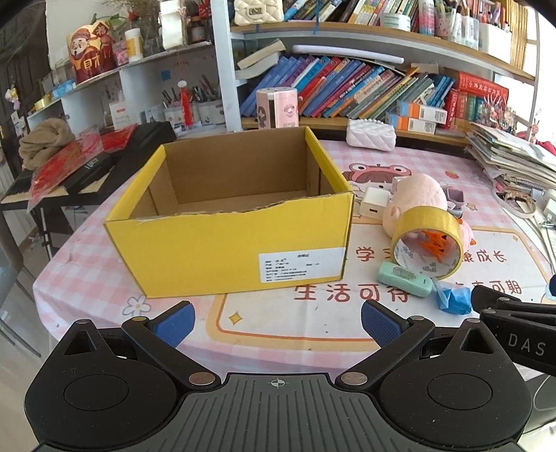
Question: What depth does the camera see the blue wrapped packet near (452, 299) at?
Answer: about 23.2 cm

Question: distance the black stand near (87, 170) and the open yellow cardboard box near (229, 222)
Answer: about 57.5 cm

Question: How far from the camera would you say the white charger near (374, 203) is?
Answer: about 36.5 cm

Question: Which object lies further away from the lens, the mint green case near (405, 278) or the black stand near (87, 170)?
Answer: the black stand

